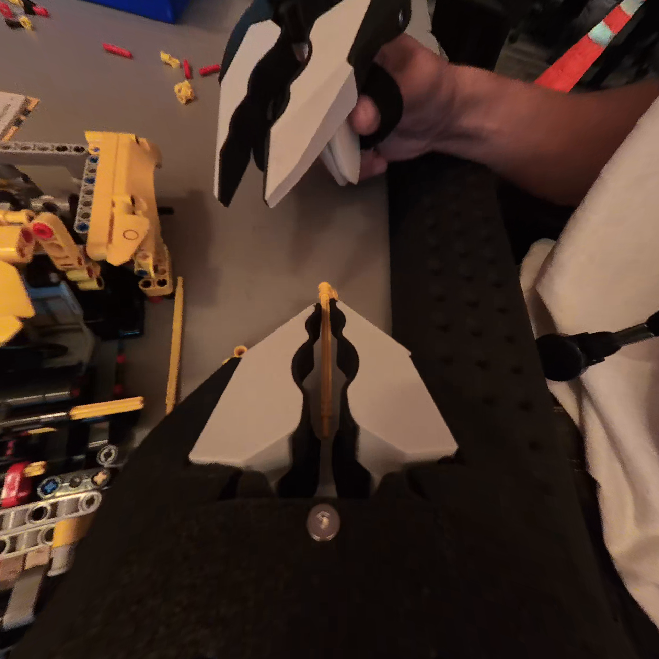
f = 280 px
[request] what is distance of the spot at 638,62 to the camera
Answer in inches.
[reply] 99.1 in.
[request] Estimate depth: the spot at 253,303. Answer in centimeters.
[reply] Maybe 18.1 cm.
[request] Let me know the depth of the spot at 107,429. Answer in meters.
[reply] That's 0.128 m.
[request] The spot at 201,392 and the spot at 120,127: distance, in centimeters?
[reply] Around 26.6 cm, point to point.
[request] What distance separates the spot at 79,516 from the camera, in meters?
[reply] It's 0.103 m away.
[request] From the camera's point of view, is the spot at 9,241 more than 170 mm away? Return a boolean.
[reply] False
